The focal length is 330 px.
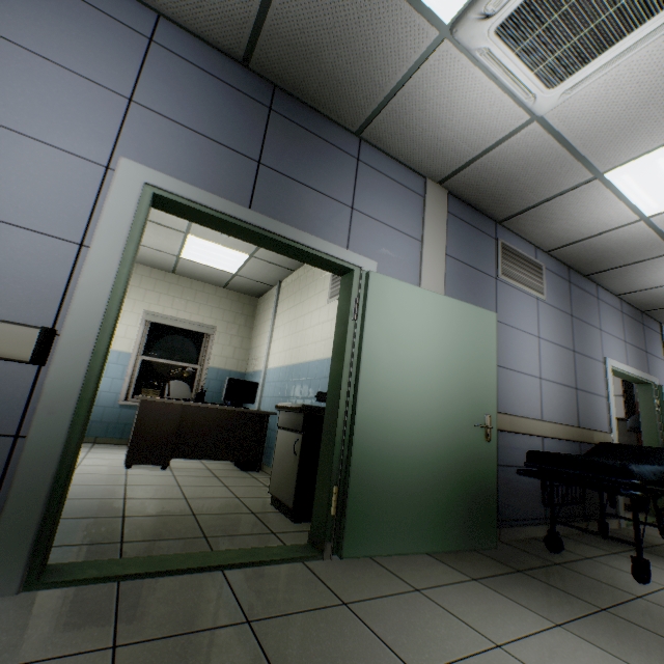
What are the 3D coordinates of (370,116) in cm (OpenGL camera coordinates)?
(32, 176, -272)

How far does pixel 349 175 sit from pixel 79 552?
314cm

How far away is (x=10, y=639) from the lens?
1179 mm

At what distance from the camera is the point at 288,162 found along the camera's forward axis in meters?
2.52

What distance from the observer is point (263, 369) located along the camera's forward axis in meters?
5.96

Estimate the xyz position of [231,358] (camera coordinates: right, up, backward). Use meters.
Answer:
(-2.11, -0.56, -7.01)

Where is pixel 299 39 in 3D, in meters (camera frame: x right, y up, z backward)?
(-0.22, 1.95, -2.21)

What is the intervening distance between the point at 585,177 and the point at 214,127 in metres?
3.23

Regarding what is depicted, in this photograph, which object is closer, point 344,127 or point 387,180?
point 344,127

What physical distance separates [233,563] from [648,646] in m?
2.14

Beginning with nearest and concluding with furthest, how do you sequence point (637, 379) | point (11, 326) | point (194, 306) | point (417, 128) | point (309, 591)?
point (11, 326)
point (309, 591)
point (417, 128)
point (637, 379)
point (194, 306)

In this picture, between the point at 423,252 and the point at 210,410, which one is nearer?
the point at 423,252

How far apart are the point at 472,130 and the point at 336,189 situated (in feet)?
3.97

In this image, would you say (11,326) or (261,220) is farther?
(261,220)

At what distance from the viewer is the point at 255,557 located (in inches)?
78.8

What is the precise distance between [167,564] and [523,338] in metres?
3.84

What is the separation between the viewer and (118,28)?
6.69 feet

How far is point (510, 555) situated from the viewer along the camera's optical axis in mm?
2674

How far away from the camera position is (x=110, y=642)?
1222 millimetres

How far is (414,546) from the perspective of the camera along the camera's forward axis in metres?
2.37

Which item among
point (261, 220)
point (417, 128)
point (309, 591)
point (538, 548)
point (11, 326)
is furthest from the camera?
point (538, 548)

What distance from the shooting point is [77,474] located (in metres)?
3.49

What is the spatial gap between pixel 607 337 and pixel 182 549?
5900 mm
